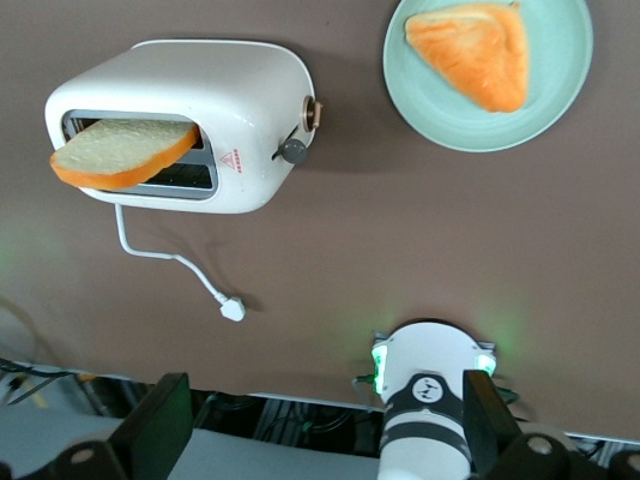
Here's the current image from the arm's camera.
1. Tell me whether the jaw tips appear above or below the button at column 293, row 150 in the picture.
Below.
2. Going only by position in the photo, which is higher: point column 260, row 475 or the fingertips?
The fingertips.
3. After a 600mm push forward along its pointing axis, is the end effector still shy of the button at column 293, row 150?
No.
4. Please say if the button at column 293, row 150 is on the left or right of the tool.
Left.
